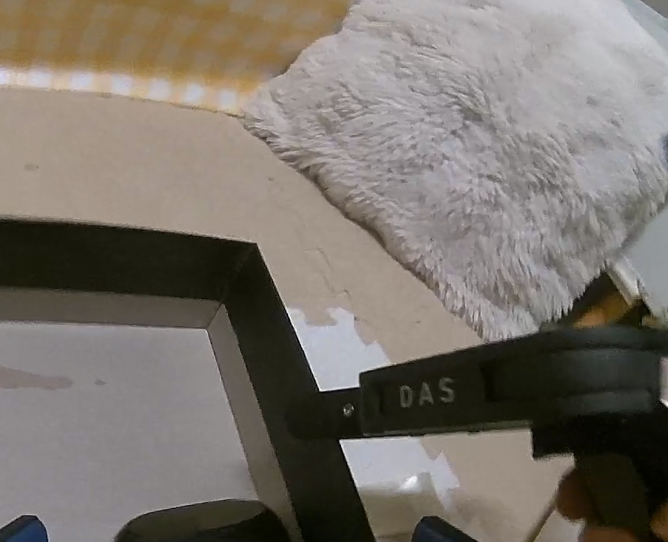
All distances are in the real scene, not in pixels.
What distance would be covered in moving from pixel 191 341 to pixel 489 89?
329 millimetres

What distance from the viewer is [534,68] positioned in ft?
1.435

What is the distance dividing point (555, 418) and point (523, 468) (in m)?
0.316

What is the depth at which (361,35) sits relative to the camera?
19.97 inches

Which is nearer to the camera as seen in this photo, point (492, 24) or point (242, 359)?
point (242, 359)

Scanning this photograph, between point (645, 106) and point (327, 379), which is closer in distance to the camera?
point (327, 379)

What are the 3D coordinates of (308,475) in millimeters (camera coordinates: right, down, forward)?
(-9, 86, 223)

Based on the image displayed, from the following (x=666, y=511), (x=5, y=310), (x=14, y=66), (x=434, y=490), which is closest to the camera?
(x=666, y=511)

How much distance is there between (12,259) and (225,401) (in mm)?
130

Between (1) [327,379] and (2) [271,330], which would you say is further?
(1) [327,379]

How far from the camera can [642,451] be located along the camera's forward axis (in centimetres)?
13.1

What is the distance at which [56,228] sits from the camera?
0.225 m

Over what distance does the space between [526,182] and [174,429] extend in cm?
35.2

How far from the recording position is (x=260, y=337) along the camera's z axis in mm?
269

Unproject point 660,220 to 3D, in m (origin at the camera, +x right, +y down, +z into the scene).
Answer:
(0.352, -0.072, 0.520)

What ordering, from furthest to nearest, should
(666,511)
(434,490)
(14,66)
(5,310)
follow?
(14,66) → (434,490) → (5,310) → (666,511)

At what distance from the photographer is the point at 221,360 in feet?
0.948

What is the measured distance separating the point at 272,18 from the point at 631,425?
0.483 meters

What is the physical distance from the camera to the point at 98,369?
9.93 inches

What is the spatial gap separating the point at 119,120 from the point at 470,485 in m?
0.407

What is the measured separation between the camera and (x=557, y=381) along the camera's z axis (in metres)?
0.117

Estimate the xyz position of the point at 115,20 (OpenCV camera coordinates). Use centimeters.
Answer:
(-17.5, -23.0, 42.5)

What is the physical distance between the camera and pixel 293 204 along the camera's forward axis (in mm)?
487
